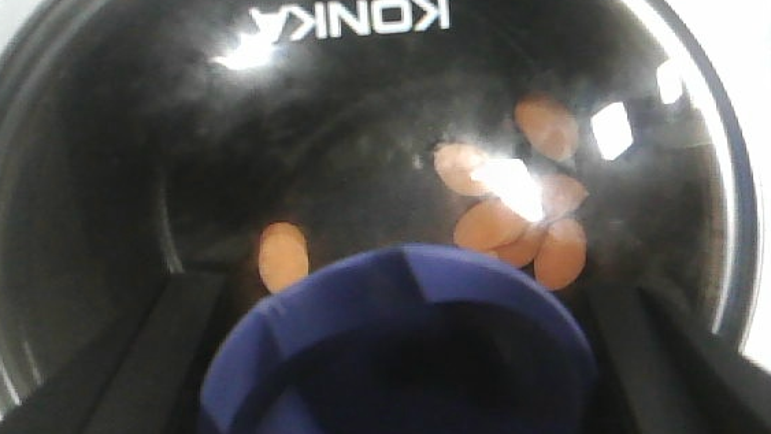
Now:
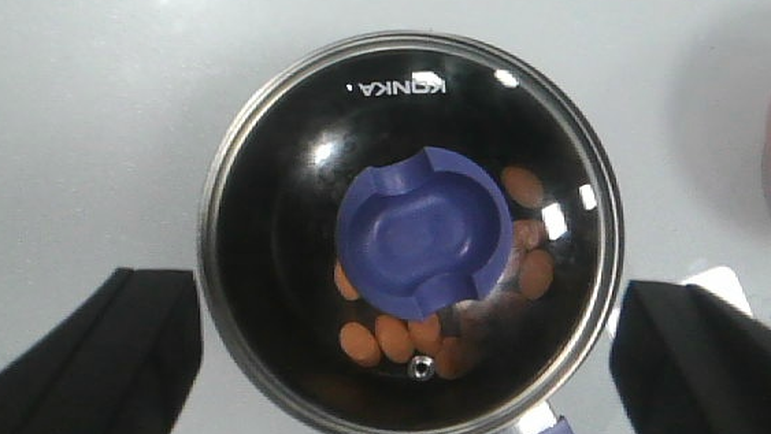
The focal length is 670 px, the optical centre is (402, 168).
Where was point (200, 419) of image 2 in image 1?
out of view
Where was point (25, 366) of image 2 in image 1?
on the gripper
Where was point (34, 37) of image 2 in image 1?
out of view
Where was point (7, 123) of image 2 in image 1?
out of view
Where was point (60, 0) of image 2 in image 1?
out of view
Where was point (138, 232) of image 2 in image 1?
out of view
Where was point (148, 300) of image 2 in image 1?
on the gripper
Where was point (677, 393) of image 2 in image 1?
on the gripper
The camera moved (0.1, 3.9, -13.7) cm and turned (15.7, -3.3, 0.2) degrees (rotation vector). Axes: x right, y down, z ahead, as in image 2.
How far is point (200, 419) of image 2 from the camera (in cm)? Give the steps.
In image 1: out of view, so can't triangulate
Depth ≈ 35.6 cm
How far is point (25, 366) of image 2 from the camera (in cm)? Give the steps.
In image 1: it moves with the camera, so can't triangulate
Depth ≈ 8.8 cm
